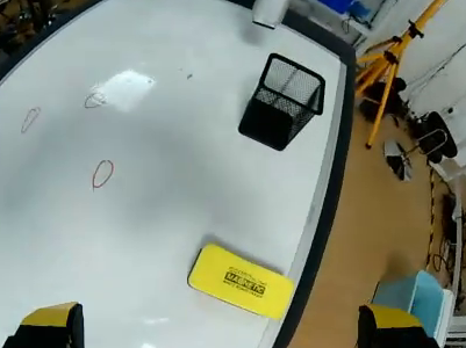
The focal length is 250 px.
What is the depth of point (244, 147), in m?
0.32
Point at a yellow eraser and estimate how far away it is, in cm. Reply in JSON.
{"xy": [223, 275], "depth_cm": 23.9}
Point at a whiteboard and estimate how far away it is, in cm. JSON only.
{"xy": [102, 162], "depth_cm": 27.3}
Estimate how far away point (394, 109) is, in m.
1.45
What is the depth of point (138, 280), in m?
0.24
